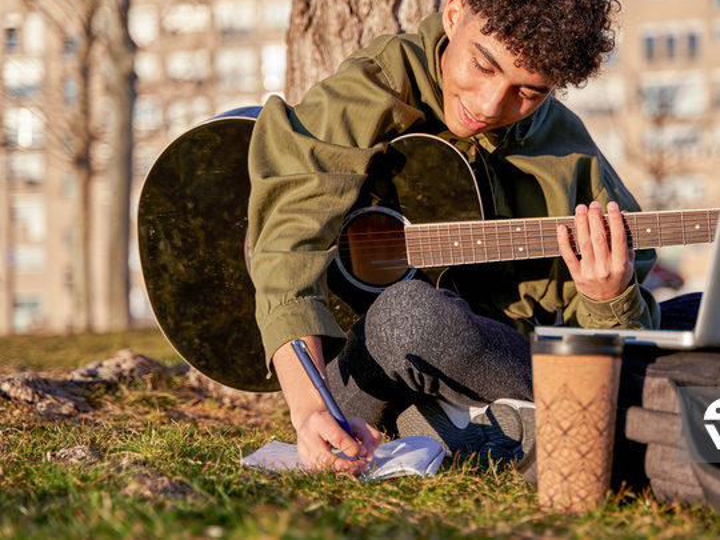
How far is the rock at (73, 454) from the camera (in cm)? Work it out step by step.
Edges: (53, 456), (98, 457)
Physical span ≈ 12.0 cm
Apparent span = sqrt((98 - 53)^2 + (457 - 456)^2) = 45 px
Focal length ≈ 820 px
Depth = focal length * physical span / apparent span = 820 * 12.0 / 45 = 218.7 cm
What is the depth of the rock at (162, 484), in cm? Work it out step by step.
Edges: (126, 484), (194, 492)
Physical span ≈ 14.5 cm
Apparent span = sqrt((194 - 126)^2 + (492 - 484)^2) = 68 px
Depth = focal length * physical span / apparent span = 820 * 14.5 / 68 = 174.9 cm
